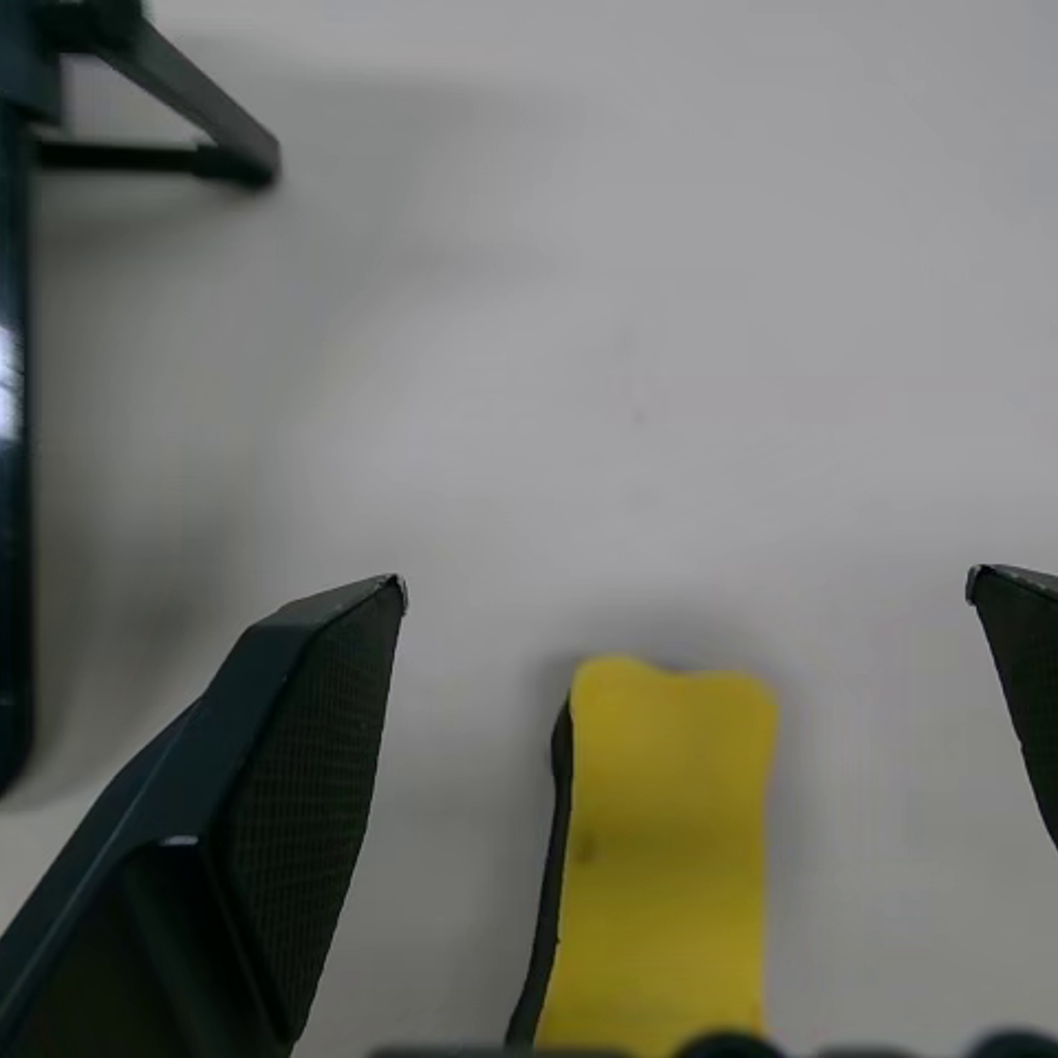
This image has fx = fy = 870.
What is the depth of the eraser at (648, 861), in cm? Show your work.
Physical size ≈ 3.4 cm
Edge pixels: (551, 848), (765, 877)
Apparent size = √((765 - 551)² + (877 - 848)²) = 216 px
Distance = focal length × physical size / apparent size = 870 × 3.4 / 216 = 13.7 cm
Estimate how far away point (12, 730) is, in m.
0.121
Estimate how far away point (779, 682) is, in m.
0.159
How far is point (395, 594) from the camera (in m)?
0.102
